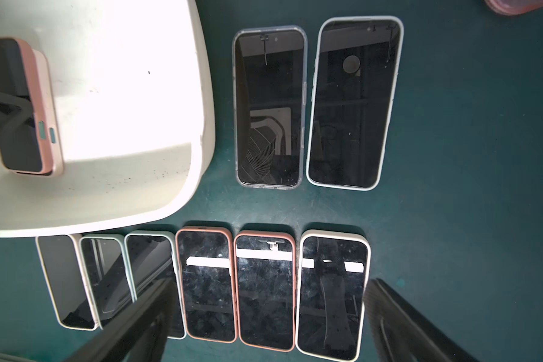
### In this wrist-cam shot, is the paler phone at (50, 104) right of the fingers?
no

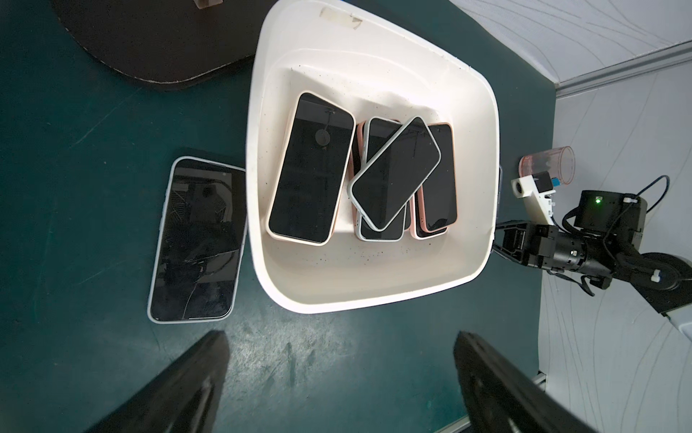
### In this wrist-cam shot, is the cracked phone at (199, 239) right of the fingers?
no

